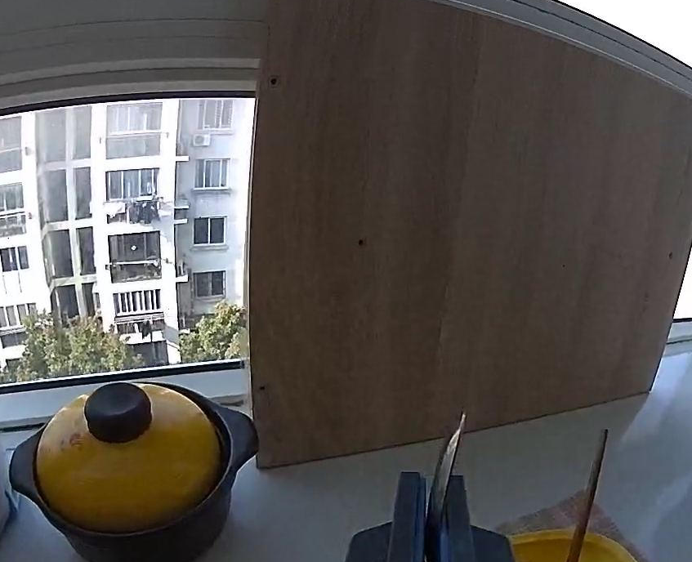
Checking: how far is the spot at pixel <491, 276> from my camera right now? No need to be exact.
18 inches
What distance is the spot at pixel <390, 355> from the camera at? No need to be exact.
18 inches
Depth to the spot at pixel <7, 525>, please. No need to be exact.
13 inches
